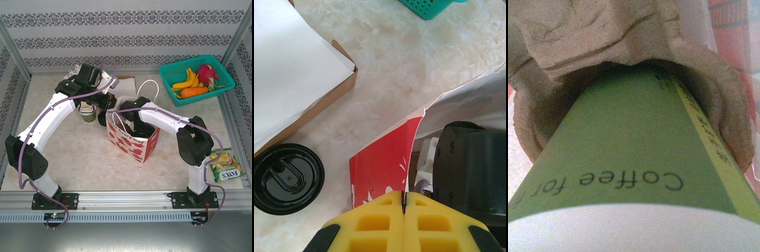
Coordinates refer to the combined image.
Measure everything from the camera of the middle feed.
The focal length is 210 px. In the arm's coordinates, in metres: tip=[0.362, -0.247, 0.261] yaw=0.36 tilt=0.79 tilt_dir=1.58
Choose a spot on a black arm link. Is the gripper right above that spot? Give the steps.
Black arm link: at (501, 179)
Going straight down, the gripper lands at: (353, 191)
Gap right in the picture ≈ 0.036 m
Gap up in the picture ≈ 0.010 m
Picture right, in the arm's axes = (cos(yaw), sin(yaw)) = (cos(0.36), sin(0.36)) = (0.936, 0.352)
Picture up, in the arm's axes = (-sin(yaw), cos(yaw)) = (-0.352, 0.936)
Move = gap right × picture right + gap up × picture up = 0.036 × (0.936, 0.352) + 0.010 × (-0.352, 0.936) = (0.030, 0.022) m
New position = tip + move = (0.362, -0.247) + (0.030, 0.022) = (0.392, -0.225) m
Length of the move = √(0.030² + 0.022²) = 0.037 m
Lined up (within 0.02 m)? 0.037 ≥ 0.02, so no
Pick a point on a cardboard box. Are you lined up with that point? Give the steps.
Cardboard box: at (288, 69)
Going straight down, the gripper lands at: (353, 191)
Gap right in the picture ≈ -0.103 m
Gap up in the picture ≈ 0.163 m
Picture right, in the arm's axes = (cos(yaw), sin(yaw)) = (cos(0.36), sin(0.36)) = (0.936, 0.352)
Picture up, in the arm's axes = (-sin(yaw), cos(yaw)) = (-0.352, 0.936)
Move = gap right × picture right + gap up × picture up = -0.103 × (0.936, 0.352) + 0.163 × (-0.352, 0.936) = (-0.154, 0.116) m
New position = tip + move = (0.362, -0.247) + (-0.154, 0.116) = (0.208, -0.131) m
Length of the move = √((-0.154)² + 0.116²) = 0.193 m
Lined up (within 0.02 m)? 0.193 ≥ 0.02, so no
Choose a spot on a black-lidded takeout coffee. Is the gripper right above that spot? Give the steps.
Black-lidded takeout coffee: at (284, 179)
Going straight down, the gripper lands at: (353, 191)
Gap right in the picture ≈ -0.090 m
Gap up in the picture ≈ 0.015 m
Picture right, in the arm's axes = (cos(yaw), sin(yaw)) = (cos(0.36), sin(0.36)) = (0.936, 0.352)
Picture up, in the arm's axes = (-sin(yaw), cos(yaw)) = (-0.352, 0.936)
Move = gap right × picture right + gap up × picture up = -0.090 × (0.936, 0.352) + 0.015 × (-0.352, 0.936) = (-0.090, -0.018) m
New position = tip + move = (0.362, -0.247) + (-0.090, -0.018) = (0.272, -0.265) m
Length of the move = √((-0.090)² + (-0.018)²) = 0.092 m
Lined up (within 0.02 m)? 0.092 ≥ 0.02, so no
